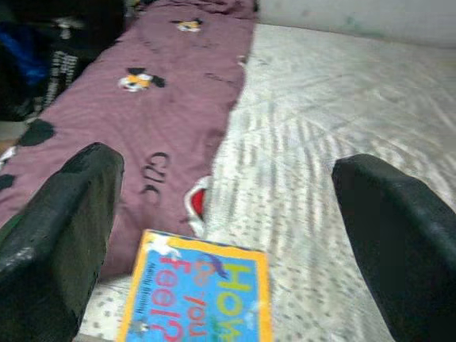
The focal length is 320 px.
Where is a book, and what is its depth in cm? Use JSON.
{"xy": [197, 290], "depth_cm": 42.5}
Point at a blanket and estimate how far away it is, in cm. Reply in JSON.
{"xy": [155, 99], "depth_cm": 78.3}
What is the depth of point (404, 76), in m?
1.07
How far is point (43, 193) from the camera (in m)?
0.07
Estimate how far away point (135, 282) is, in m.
0.42
